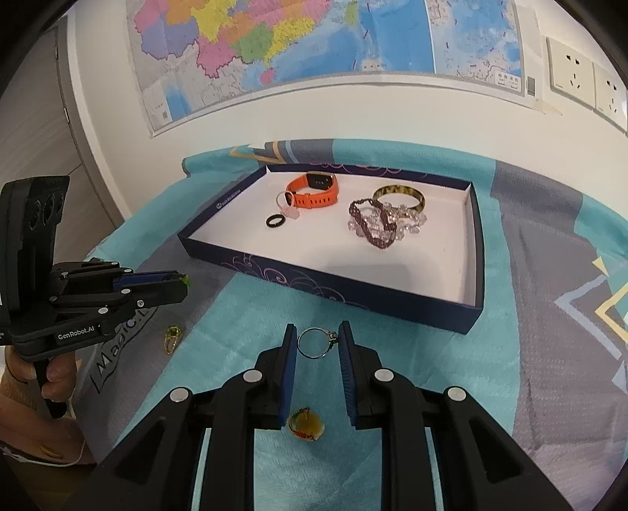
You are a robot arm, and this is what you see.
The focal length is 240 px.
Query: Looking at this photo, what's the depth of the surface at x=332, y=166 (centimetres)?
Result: 30.2 centimetres
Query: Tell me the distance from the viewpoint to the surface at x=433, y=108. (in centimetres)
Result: 25.2 centimetres
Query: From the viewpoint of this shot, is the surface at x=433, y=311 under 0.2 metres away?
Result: yep
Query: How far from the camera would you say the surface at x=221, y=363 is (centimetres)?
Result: 16.0 centimetres
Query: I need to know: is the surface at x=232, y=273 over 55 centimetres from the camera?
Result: nope
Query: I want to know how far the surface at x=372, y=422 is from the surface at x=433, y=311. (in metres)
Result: 0.096 metres
